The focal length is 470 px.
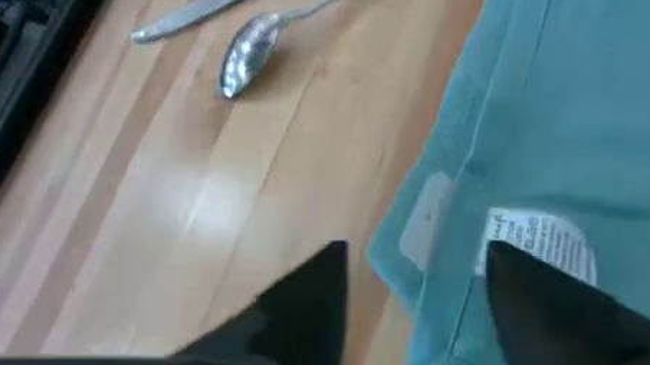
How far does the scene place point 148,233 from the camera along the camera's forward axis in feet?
0.964

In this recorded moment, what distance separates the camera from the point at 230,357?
0.059 metres

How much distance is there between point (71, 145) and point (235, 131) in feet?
0.508

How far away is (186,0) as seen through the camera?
356 mm

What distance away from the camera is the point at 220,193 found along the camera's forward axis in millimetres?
276

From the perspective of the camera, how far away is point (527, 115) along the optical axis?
0.201 meters

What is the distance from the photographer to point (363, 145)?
0.239 meters

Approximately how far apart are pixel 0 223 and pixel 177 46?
7.53 inches

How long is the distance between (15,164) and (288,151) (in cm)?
26.0

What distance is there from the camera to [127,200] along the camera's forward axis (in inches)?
12.37

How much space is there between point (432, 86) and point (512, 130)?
0.048 meters

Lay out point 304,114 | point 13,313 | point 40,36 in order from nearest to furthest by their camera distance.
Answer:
point 304,114 → point 13,313 → point 40,36

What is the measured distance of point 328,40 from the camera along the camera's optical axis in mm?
273

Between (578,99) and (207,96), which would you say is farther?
(207,96)

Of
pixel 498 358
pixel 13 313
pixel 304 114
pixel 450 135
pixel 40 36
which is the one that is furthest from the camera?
pixel 40 36

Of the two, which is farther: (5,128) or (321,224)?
(5,128)

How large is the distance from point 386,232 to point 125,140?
0.210m

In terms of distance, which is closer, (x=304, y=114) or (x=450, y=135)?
(x=450, y=135)

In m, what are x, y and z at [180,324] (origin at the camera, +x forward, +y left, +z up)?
(0.259, 0.077, -0.076)

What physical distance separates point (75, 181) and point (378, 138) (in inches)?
9.17

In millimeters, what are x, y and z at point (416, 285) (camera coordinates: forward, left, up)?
(200, -40, -45)

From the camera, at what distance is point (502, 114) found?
20.7 cm

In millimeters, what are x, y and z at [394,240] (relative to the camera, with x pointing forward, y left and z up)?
(213, -33, -27)
